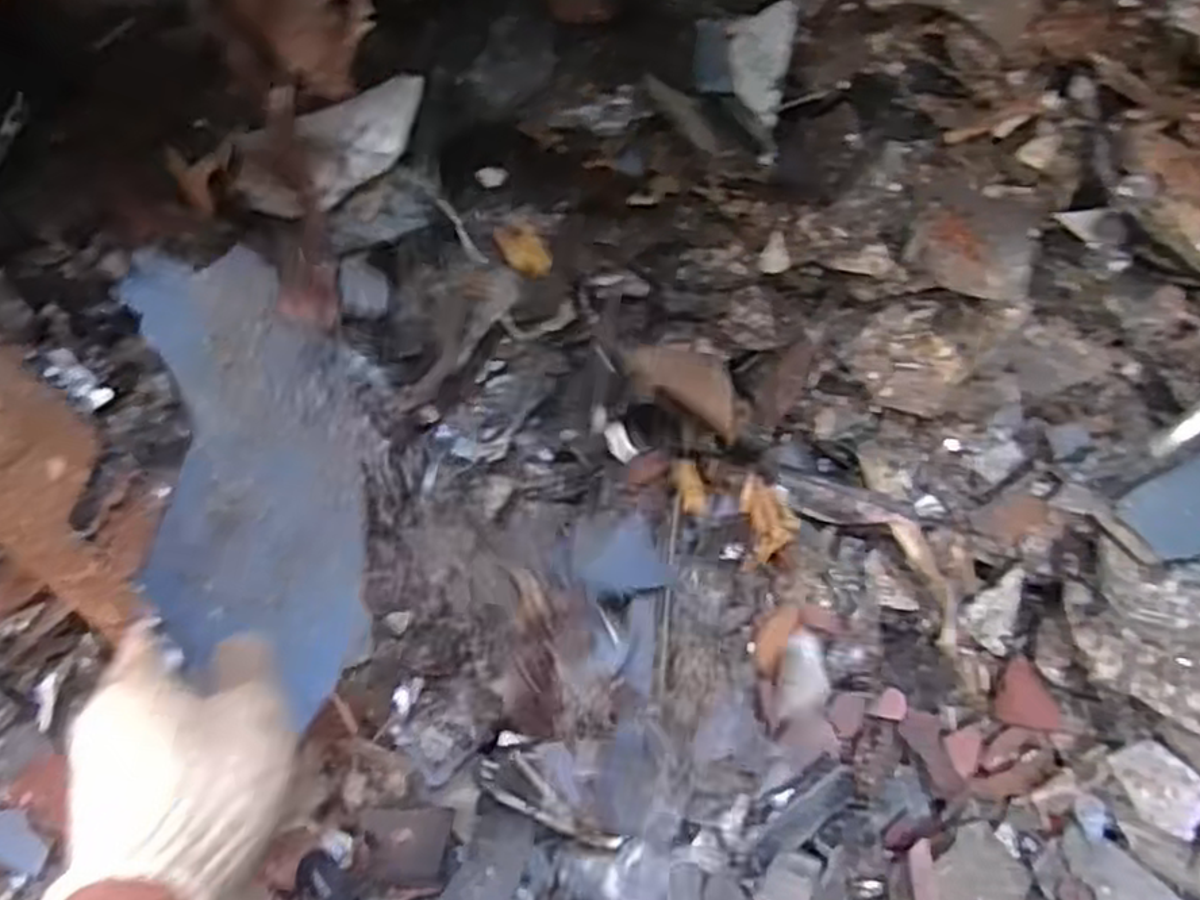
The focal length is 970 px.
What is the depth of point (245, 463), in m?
0.491
